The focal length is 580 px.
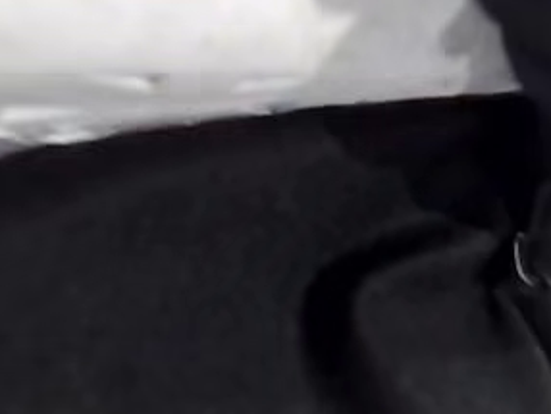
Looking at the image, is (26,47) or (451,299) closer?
(26,47)

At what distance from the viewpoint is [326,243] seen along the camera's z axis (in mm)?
88

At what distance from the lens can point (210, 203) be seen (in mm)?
86

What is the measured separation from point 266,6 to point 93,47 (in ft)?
0.064

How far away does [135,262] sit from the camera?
0.086 m

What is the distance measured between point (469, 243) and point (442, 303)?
0.040 ft

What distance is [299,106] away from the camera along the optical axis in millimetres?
80

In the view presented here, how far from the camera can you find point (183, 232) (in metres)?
0.086

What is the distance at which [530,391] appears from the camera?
92 mm

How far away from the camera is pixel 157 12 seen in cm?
6.2

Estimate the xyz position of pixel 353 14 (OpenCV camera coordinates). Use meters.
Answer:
(0.010, -0.024, 0.071)

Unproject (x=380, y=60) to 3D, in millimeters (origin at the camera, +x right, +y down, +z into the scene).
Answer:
(14, -20, 77)

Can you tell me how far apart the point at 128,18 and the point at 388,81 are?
1.40 inches

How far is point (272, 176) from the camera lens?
0.088 m

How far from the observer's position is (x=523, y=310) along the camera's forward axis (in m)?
0.099

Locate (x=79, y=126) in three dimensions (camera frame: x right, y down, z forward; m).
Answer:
(-0.025, -0.010, 0.077)

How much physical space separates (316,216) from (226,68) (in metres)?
0.028

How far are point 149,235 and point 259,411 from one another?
2.9cm

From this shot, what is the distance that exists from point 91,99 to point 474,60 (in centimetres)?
5.2
